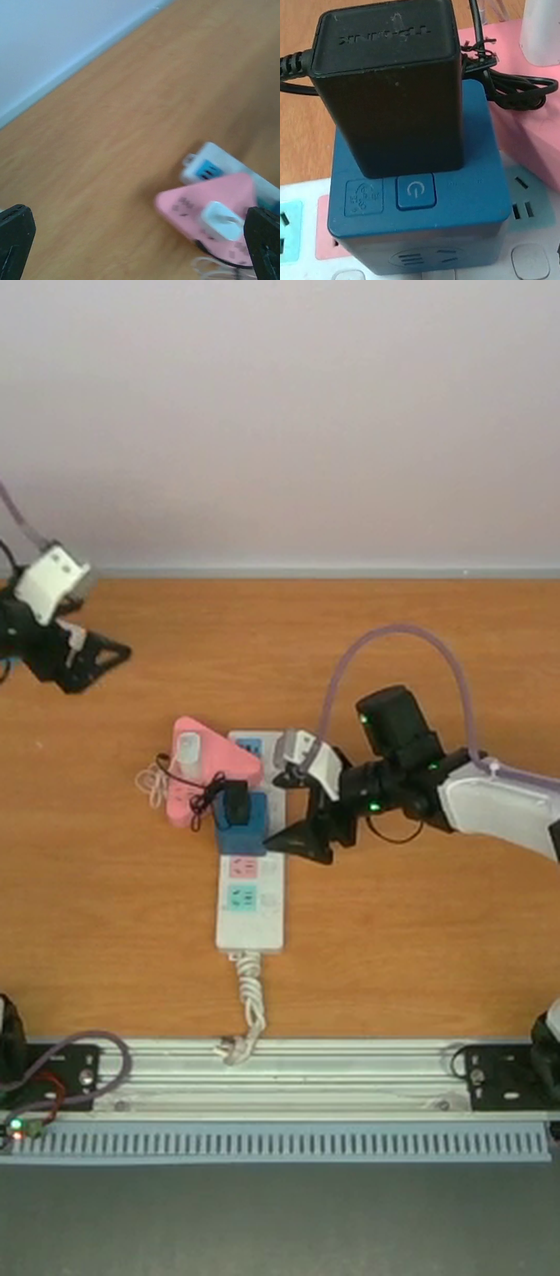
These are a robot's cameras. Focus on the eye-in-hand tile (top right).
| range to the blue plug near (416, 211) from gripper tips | 12 mm |
